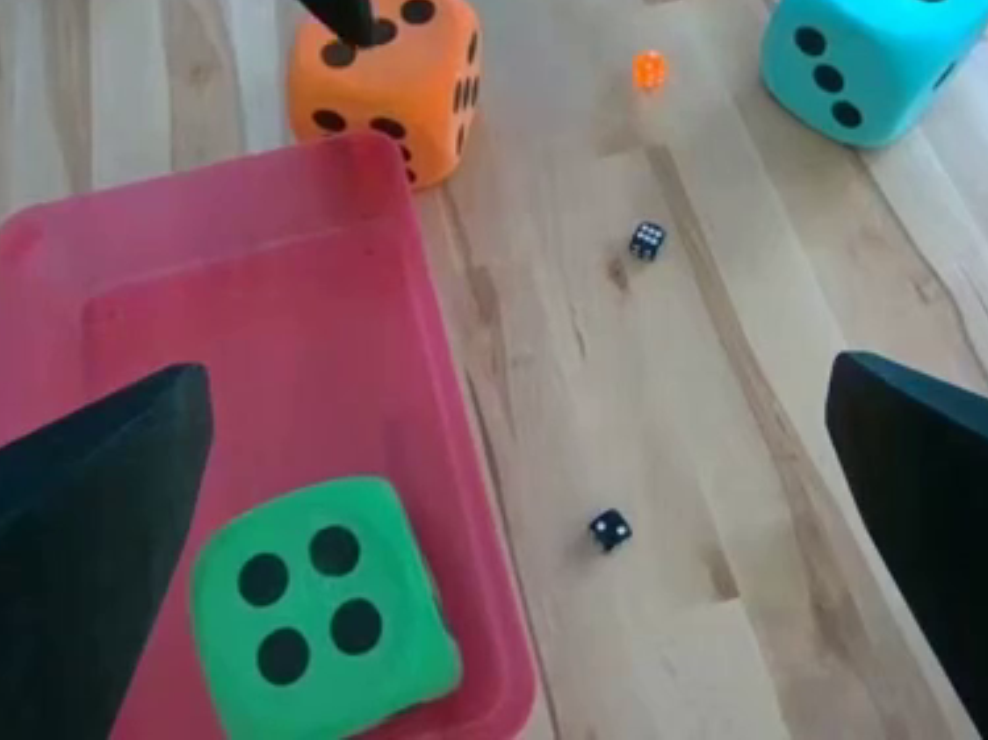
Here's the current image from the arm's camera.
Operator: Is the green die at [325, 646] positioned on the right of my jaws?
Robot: No
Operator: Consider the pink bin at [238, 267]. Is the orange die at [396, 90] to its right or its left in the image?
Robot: right
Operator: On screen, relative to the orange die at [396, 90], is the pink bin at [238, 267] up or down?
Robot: down
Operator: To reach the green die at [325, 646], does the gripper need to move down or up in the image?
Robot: down
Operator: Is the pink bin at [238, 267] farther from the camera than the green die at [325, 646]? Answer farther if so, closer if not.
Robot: farther
